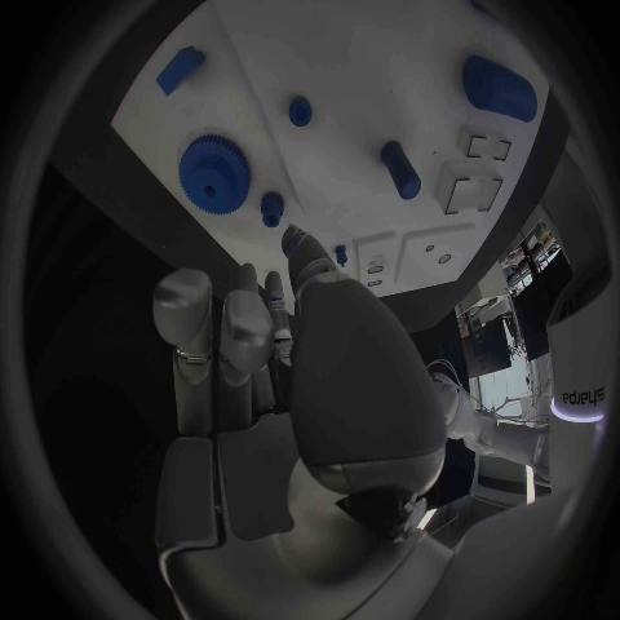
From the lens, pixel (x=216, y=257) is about 21.7 centimetres away.
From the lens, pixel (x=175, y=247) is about 18.8 centimetres away.
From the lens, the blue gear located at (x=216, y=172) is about 10.2 centimetres away.
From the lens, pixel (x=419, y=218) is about 17.0 centimetres away.
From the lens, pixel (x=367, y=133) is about 9.2 centimetres away.
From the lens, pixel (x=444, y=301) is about 39.2 centimetres away.
